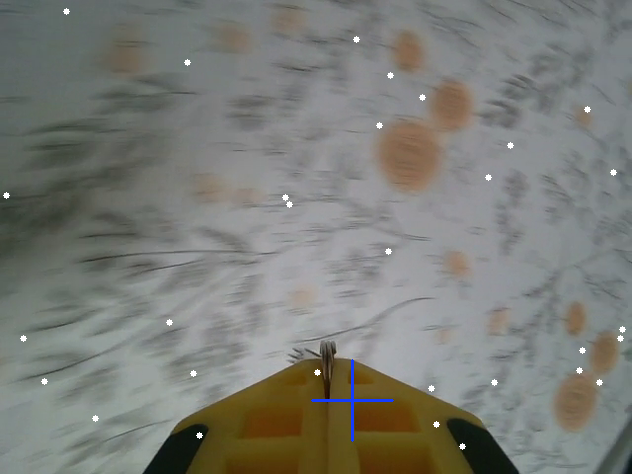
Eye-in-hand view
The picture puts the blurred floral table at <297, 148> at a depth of 18.5cm.
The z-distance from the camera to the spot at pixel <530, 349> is 24.0cm.
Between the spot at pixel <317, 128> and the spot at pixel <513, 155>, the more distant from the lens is the spot at pixel <513, 155>.
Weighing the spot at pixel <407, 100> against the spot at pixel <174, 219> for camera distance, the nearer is the spot at pixel <174, 219>.
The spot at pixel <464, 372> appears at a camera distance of 22.2cm.
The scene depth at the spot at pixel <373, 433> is 6.1cm.
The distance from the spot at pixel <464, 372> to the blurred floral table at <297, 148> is 15.8cm.
